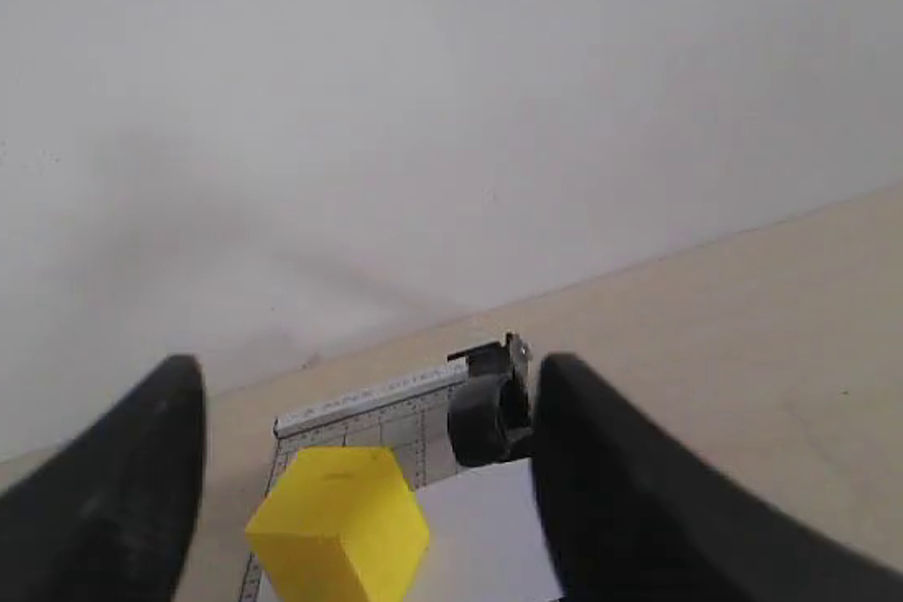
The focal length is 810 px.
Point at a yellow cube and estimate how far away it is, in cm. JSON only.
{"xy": [338, 533], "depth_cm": 38.3}
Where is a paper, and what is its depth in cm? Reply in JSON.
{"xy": [484, 573], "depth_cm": 40.4}
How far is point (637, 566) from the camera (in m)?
0.082
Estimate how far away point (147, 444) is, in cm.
9.1
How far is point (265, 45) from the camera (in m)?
0.640
